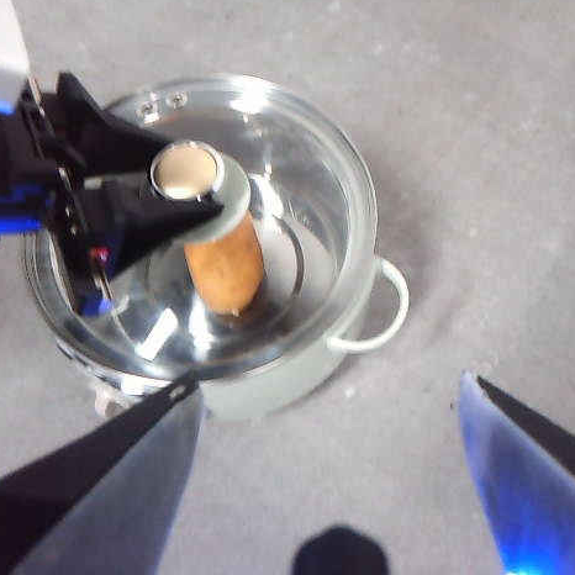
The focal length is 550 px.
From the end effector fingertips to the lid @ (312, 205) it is 12.5 inches.
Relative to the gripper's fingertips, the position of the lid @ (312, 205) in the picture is higher.
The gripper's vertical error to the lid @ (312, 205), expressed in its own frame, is 1.3 inches down.
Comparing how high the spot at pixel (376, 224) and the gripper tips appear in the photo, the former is higher.
